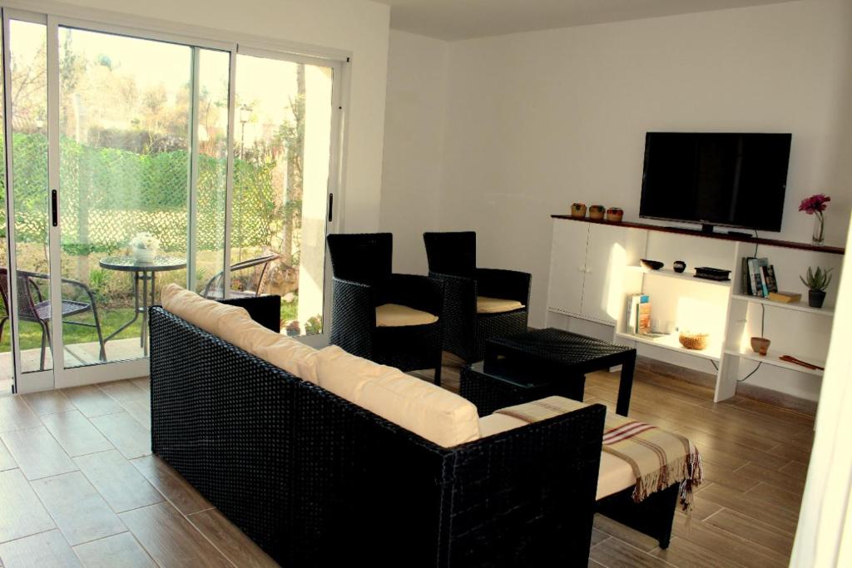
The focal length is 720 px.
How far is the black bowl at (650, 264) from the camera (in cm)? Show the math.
Edges: (639, 261), (664, 265)
Real size ≈ 18.0 cm
Size in the image = √((664 - 639)² + (265 - 261)²) = 25 px
Distance from the camera = focal length · real size / size in the image = 720 · 18.0 / 25 = 518.4 cm
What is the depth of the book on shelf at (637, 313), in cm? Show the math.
Edges: (638, 293), (638, 334)
Real size ≈ 30.1 cm
Size in the image = 334 - 293 = 41 px
Distance from the camera = focal length · real size / size in the image = 720 · 30.1 / 41 = 528.6 cm
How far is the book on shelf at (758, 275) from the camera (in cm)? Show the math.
Edges: (758, 257), (759, 297)
Real size ≈ 25.3 cm
Size in the image = √((759 - 758)² + (297 - 257)²) = 40 px
Distance from the camera = focal length · real size / size in the image = 720 · 25.3 / 40 = 455.4 cm
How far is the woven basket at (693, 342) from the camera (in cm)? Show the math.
Edges: (678, 340), (707, 341)
Real size ≈ 19.9 cm
Size in the image = √((707 - 678)² + (341 - 340)²) = 29 px
Distance from the camera = focal length · real size / size in the image = 720 · 19.9 / 29 = 494.1 cm
